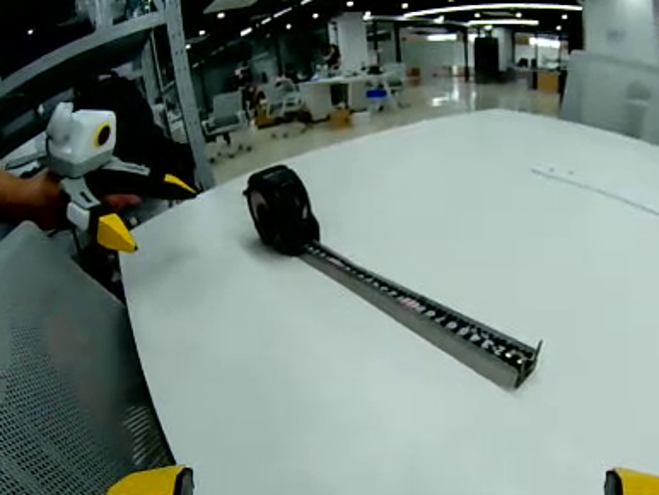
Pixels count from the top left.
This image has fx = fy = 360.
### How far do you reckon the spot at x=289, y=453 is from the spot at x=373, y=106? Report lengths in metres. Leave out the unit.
5.108

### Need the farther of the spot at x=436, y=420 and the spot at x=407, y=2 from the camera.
spot at x=407, y=2

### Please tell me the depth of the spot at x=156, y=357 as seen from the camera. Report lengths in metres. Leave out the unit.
0.280

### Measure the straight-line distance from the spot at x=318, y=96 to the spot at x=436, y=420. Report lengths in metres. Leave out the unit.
5.178

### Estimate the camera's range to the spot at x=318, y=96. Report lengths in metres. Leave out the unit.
4.832

